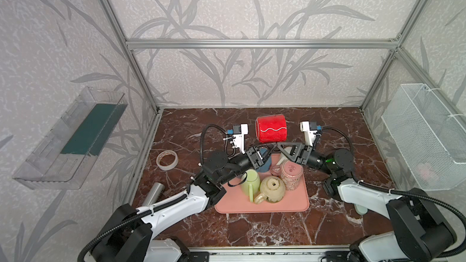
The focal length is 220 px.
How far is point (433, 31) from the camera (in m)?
0.817
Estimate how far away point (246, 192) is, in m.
0.852
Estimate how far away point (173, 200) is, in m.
0.519
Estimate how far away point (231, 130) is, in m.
0.674
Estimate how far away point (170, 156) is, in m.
1.040
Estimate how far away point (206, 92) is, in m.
1.208
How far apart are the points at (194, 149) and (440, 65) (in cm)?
105.0
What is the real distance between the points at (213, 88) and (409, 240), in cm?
100.9
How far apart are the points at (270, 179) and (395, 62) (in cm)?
80.2
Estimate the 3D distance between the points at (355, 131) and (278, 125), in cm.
65.3
